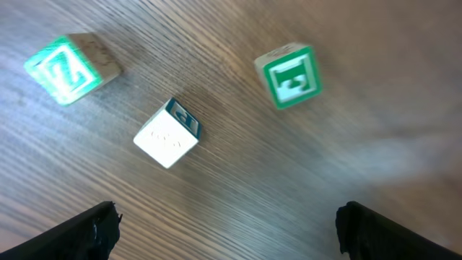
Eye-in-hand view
> If the goal is clearance from the pale whitish block located at <167, 136>, is the correct sideways move for the gripper right or left? Return JSON.
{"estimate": "right"}
> From the camera's view, to reach the green-faced cube located at <286, 67>, which way must the pale whitish block located at <167, 136> travel horizontally? Return JSON.
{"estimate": "right"}
> Should the gripper move down or up in the image to stay away from the green-faced cube located at <286, 67>? Return JSON.
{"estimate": "down"}
> To be placed on the green-faced cube located at <286, 67>, does the pale whitish block located at <167, 136> have to go down or up in the frame? Return JSON.
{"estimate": "up"}
